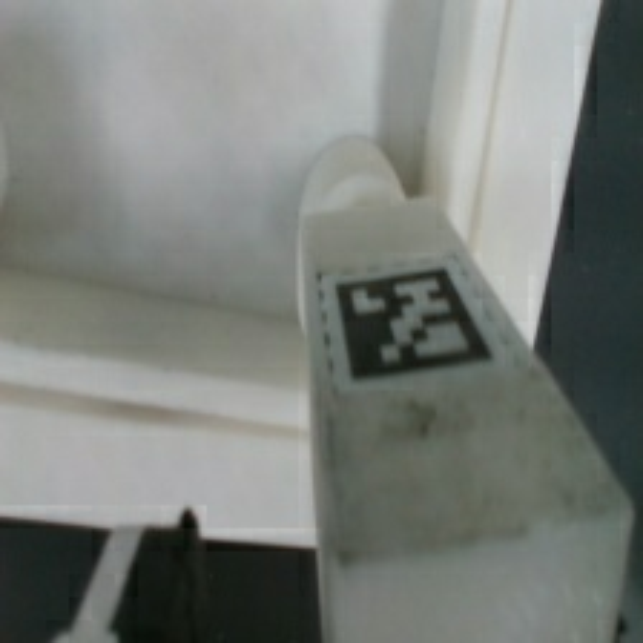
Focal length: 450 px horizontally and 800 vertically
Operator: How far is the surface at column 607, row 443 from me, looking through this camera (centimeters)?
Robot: 16.7 cm.
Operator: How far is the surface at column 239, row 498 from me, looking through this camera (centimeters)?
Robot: 12.6 cm.
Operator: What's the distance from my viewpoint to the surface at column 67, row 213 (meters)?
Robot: 0.132 m.
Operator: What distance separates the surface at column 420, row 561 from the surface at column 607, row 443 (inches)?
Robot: 6.0 in.
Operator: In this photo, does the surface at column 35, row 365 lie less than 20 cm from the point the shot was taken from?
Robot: Yes.
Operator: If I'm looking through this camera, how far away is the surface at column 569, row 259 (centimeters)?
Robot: 14.9 cm.
